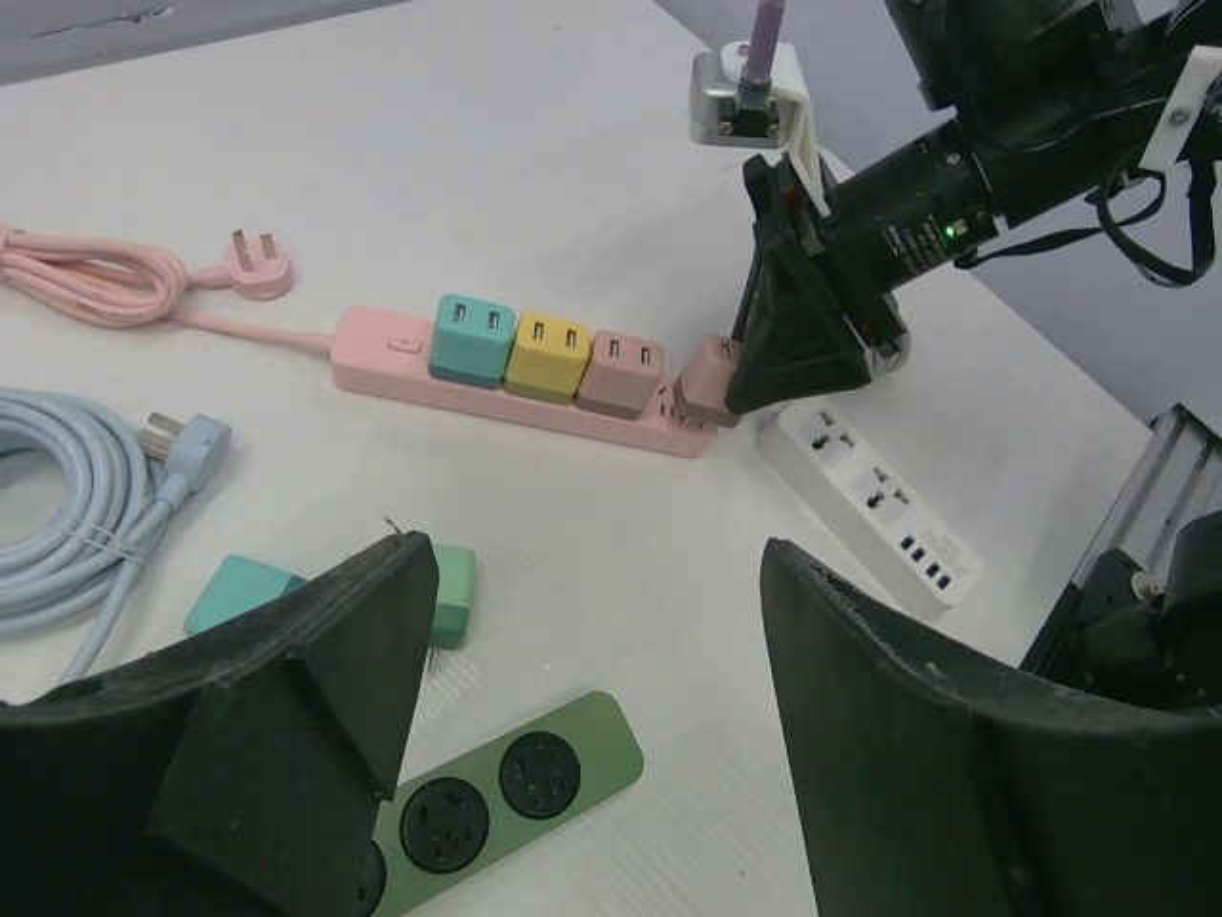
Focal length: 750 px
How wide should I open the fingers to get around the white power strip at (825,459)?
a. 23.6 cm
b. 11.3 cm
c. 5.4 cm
c. 5.4 cm
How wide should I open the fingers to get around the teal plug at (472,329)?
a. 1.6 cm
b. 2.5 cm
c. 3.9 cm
c. 3.9 cm
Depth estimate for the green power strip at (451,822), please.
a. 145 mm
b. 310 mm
b. 310 mm
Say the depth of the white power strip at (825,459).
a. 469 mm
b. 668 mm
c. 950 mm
a. 469 mm
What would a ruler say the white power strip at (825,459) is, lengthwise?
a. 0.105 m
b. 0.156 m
b. 0.156 m
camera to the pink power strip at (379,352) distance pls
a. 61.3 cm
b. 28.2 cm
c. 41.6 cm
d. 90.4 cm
c. 41.6 cm
